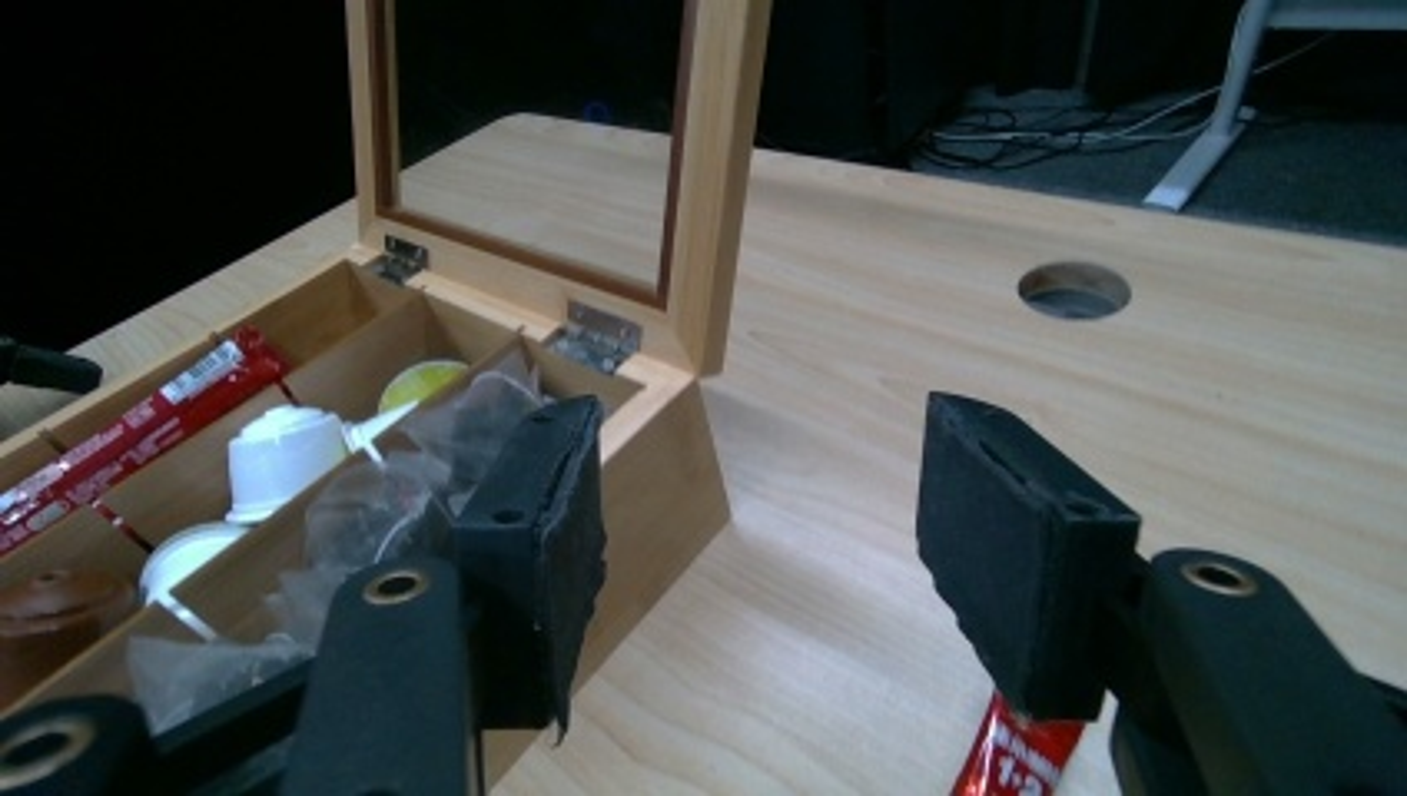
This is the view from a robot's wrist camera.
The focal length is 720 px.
Question: Judging by the image, how wide do you think the hinge at x=598, y=339 is, in cm? Roughly is fine. Reply in plain English.
Answer: The hinge at x=598, y=339 is roughly 2 cm across.

